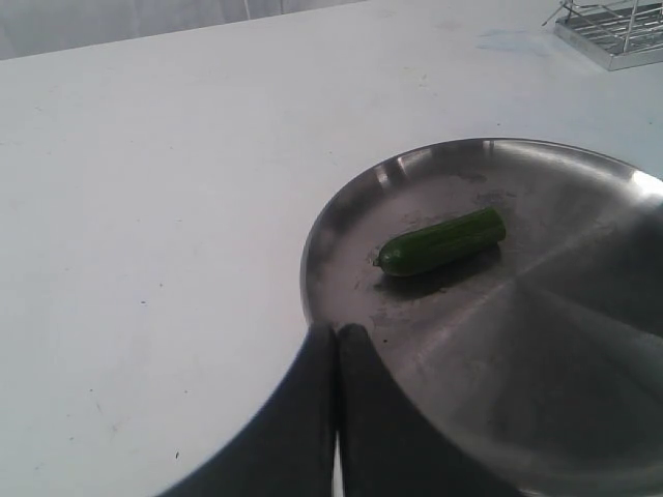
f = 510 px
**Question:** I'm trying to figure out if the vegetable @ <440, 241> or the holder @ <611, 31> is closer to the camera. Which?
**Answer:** The vegetable

